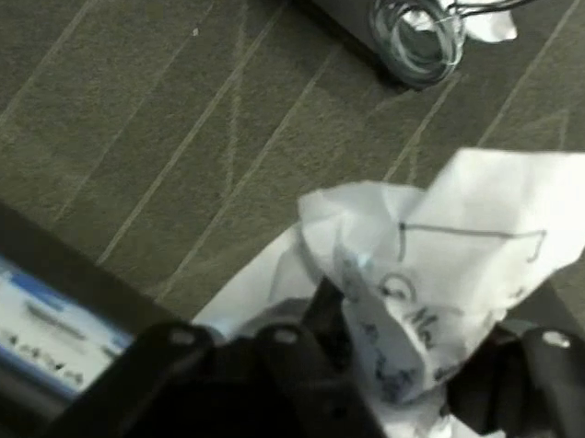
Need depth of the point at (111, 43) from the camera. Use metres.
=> Approx. 0.946 m.
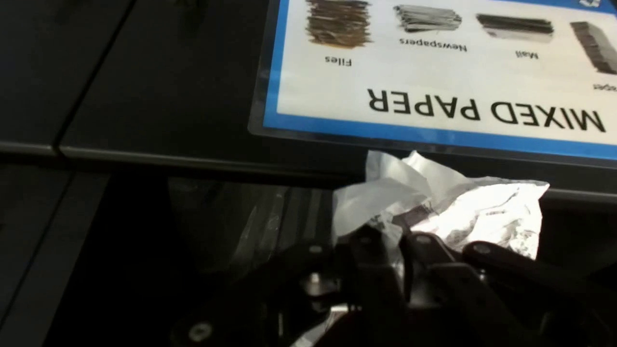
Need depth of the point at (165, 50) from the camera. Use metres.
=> Approx. 0.212 m.
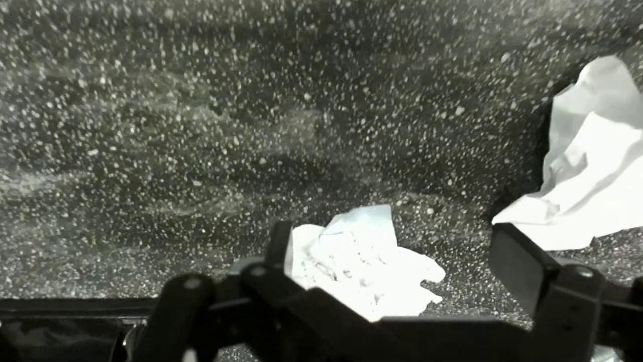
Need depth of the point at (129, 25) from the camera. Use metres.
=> Approx. 0.193 m.
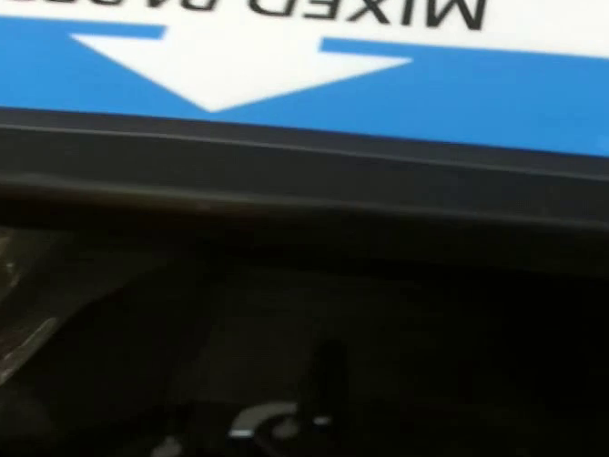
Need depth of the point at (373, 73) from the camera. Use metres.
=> Approx. 0.179 m.
